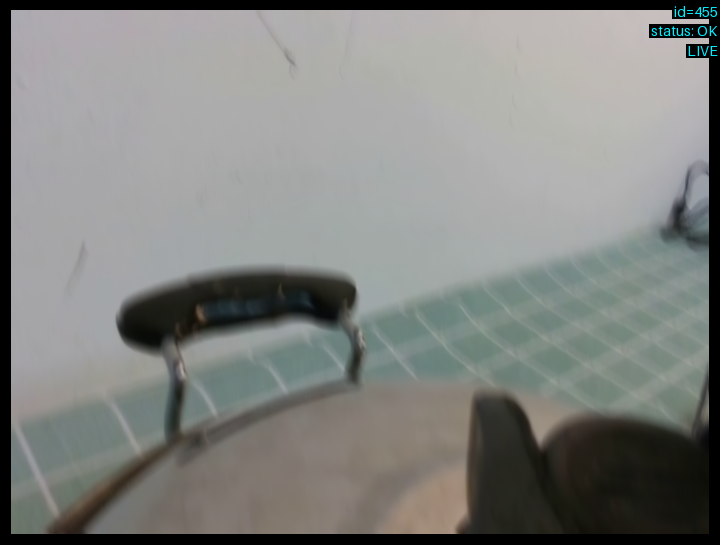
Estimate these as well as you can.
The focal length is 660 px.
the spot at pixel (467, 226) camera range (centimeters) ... 53
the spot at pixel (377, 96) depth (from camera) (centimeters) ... 40
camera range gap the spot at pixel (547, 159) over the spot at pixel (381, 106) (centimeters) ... 14
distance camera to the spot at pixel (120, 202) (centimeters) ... 33
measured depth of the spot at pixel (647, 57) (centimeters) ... 55
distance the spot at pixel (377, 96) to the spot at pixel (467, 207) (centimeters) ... 15
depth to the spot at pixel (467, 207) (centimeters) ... 51
